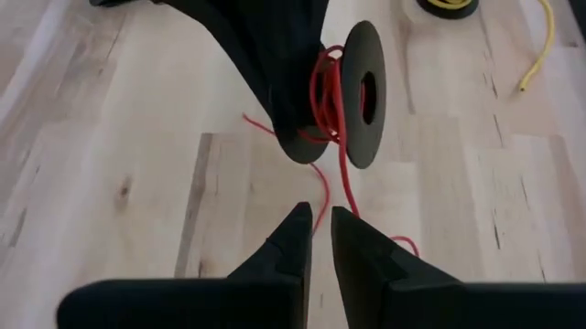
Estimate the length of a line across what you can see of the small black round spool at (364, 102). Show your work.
Physical size ≈ 6.4 cm
Edges: (361, 22), (367, 166)
Apparent size = √((367 − 361)² + (166 − 22)²) = 144 px
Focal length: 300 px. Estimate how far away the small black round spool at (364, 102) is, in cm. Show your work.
Depth = focal length × physical size ÷ apparent size = 300 × 6.4 ÷ 144 = 13.3 cm
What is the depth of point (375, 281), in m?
0.065
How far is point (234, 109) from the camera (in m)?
0.255
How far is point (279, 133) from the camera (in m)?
0.140
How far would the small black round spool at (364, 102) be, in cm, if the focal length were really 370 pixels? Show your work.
Depth = focal length × physical size ÷ apparent size = 370 × 6.4 ÷ 144 = 16.4 cm
